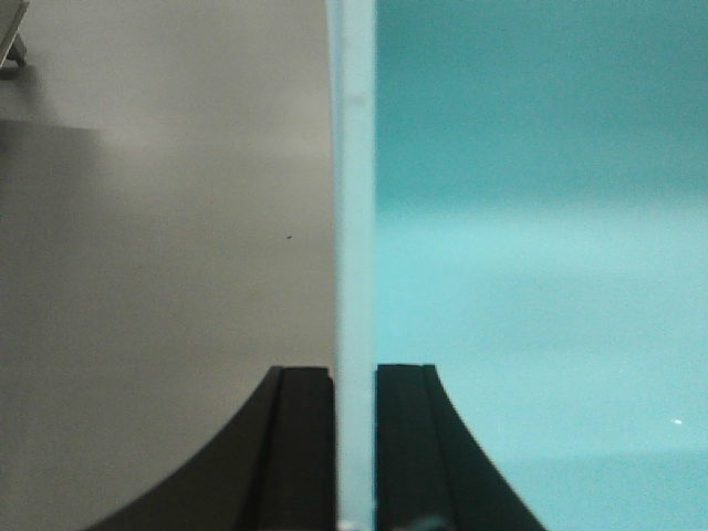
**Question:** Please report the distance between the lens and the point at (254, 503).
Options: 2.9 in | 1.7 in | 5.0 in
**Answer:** 2.9 in

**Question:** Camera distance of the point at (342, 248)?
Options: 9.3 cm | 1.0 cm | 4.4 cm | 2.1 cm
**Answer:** 9.3 cm

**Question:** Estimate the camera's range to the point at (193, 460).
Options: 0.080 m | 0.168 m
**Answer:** 0.080 m

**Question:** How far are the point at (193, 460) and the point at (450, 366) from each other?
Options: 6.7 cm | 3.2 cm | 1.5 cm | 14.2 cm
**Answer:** 14.2 cm

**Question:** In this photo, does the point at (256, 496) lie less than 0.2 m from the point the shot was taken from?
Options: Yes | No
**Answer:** Yes

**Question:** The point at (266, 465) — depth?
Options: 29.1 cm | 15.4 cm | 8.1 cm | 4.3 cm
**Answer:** 8.1 cm

